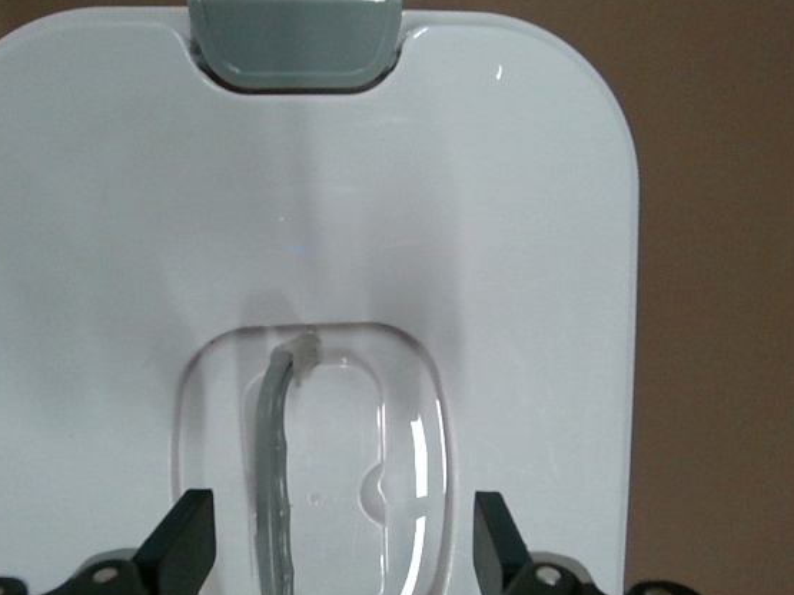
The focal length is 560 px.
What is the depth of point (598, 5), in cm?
32.8
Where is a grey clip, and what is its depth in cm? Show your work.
Pixel: (261, 39)
Edges: (193, 39), (396, 41)
Size in pixels = sqrt((396 - 193)**2 + (41 - 39)**2) = 203 px
Actual size ~ 6.0 cm
Depth = focal length * actual size / size in pixels = 560 * 6.0 / 203 = 16.6 cm
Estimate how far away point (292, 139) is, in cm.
17.2
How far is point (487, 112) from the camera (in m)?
0.177
